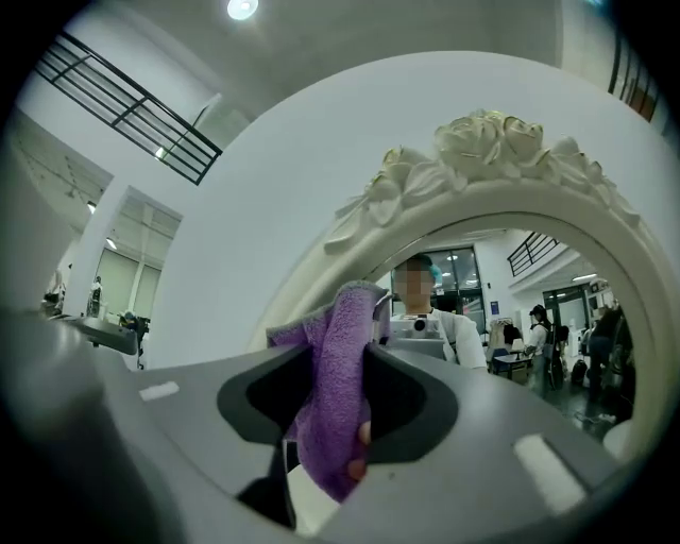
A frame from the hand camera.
Give the depth of the point at (x=347, y=202) relative to the camera.
about 5.2 inches

Is the point at (x=400, y=231) more distant from the camera than 1.8 inches? (Y/N)
Y

What is the depth value of the cloth at pixel (x=335, y=393)?
about 3.4 inches

the point at (x=408, y=220) or the point at (x=407, y=364) nearer to camera
the point at (x=407, y=364)

If I'm looking through this camera, how far away is the point at (x=345, y=279)?
about 4.9 inches

the point at (x=322, y=270) further than 10 inches from cam
(Y/N)
N

Guess how far the point at (x=287, y=305) is from the lens.
about 5.1 inches

Give me the direct distance from the cloth at pixel (x=335, y=393) to the point at (x=345, y=279).
about 3.2 inches

